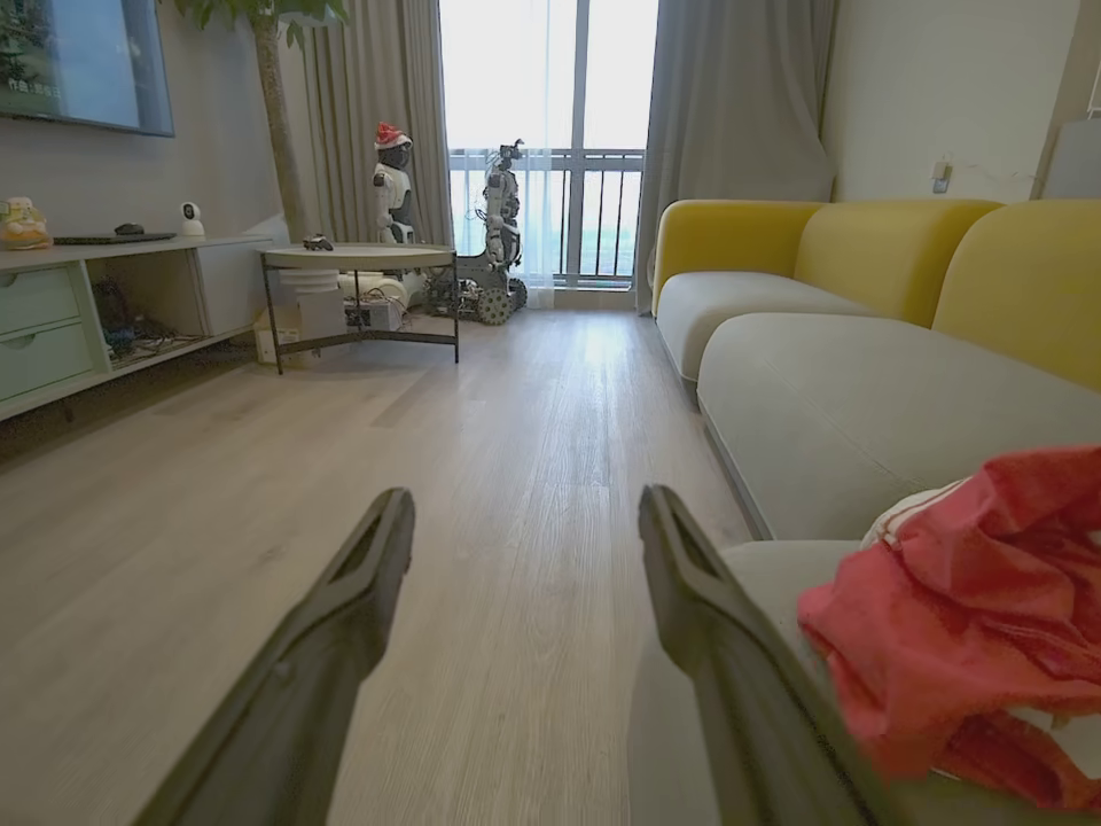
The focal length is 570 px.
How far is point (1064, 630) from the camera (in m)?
0.236
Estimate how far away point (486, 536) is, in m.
1.175
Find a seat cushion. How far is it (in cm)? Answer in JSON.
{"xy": [703, 296], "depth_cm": 196.6}
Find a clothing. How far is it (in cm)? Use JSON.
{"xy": [994, 626], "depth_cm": 25.6}
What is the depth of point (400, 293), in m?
3.286
